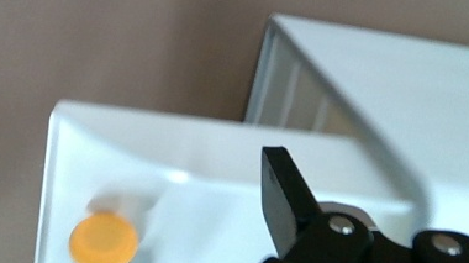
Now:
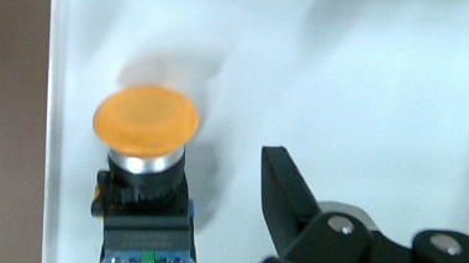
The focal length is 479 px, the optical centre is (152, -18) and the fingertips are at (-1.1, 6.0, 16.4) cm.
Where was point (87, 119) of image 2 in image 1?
[64, 235]
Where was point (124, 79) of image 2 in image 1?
[90, 208]
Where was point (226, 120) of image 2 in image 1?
[160, 233]
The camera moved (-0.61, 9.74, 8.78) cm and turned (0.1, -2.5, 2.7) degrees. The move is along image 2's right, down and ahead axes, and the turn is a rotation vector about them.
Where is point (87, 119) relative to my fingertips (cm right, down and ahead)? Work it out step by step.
Match in image 1: (64, 235)
Lens distortion: small
Corrected for the turn = (64, 235) rotated by (-0.1, 2.5, -2.7) degrees = (97, 238)
Disparity in y = 238 - 119 = 119 px
Pixels from centre = 238 - (-18) = 256 px
Depth = (focal length * move down - pixels from centre * move ahead) / disparity = (479 * 9.74 - 256 * 8.78) / 119 = (4665.46 - 2247.68) / 119 = 2417.78 / 119 = 20.3 cm
Right of the camera = (x - centre x) * depth / focal length = (87 - 152) * 20.3 / 479 = -2.8 cm
Down from the camera = (y - centre y) * depth / focal length = (119 - (-18)) * 20.3 / 479 = 5.8 cm
Offset = (right, down, depth) - fingertips = (-2.8, 5.8, 20.3) - (-1.1, 6.0, 16.4) = (-1.7, -0.2, 3.9) cm
Between the fingers? no
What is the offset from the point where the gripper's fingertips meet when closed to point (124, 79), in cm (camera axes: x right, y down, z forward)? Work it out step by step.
Match in image 1: (90, 208)
Lens distortion: small
Corrected for the turn = (90, 208) rotated by (-0.1, 2.5, -2.7) degrees = (122, 210)
Disparity in y = 210 - 79 = 131 px
Pixels from centre = 210 - (-18) = 228 px
Depth = (focal length * move down - pixels from centre * move ahead) / disparity = (479 * 9.74 - 228 * 8.78) / 131 = (4665.46 - 2001.84) / 131 = 2663.62 / 131 = 20.3 cm
Right of the camera = (x - centre x) * depth / focal length = (124 - 152) * 20.3 / 479 = -1.2 cm
Down from the camera = (y - centre y) * depth / focal length = (79 - (-18)) * 20.3 / 479 = 4.1 cm
Offset = (right, down, depth) - fingertips = (-1.2, 4.1, 20.3) - (-1.1, 6.0, 16.4) = (-0.1, -1.9, 3.9) cm
Between the fingers? no
